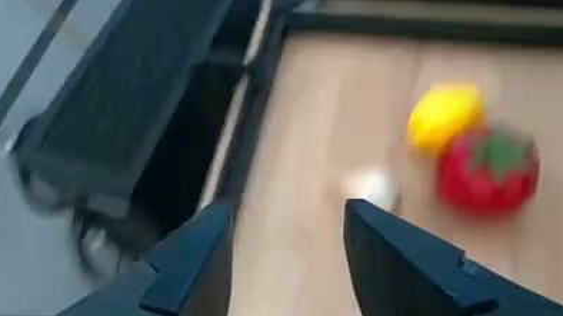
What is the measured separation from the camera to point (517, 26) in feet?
1.342

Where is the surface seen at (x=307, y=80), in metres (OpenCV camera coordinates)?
(0.023, -0.069, 0.415)

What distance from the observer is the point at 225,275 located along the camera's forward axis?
0.089 m

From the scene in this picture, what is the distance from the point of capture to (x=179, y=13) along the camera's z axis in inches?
33.22

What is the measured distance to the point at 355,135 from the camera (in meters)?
0.383

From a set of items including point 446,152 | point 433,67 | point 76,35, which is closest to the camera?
point 446,152

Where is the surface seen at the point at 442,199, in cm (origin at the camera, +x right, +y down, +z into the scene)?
(11.7, 3.0, 34.8)

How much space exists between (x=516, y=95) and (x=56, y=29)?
1735 mm

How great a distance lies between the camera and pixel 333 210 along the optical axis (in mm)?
352

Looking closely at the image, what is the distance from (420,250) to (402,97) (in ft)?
1.100

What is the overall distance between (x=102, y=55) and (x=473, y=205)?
70.6 centimetres

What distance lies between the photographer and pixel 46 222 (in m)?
1.294

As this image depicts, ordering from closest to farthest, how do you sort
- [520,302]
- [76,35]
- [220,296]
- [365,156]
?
[520,302] → [220,296] → [365,156] → [76,35]

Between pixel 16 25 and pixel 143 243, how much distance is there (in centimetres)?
139.4

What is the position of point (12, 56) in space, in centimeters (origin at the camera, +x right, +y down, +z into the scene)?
(-100.9, -37.9, 165.1)

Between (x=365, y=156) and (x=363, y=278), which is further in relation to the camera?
(x=365, y=156)

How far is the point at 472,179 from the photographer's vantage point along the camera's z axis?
1.020 ft

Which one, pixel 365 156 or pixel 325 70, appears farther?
pixel 325 70

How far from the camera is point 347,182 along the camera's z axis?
36.2cm

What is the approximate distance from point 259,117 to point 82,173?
42.9 centimetres

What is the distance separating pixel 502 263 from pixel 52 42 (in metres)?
1.753

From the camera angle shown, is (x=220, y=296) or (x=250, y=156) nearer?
(x=220, y=296)

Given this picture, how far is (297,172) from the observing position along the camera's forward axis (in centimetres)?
37.0
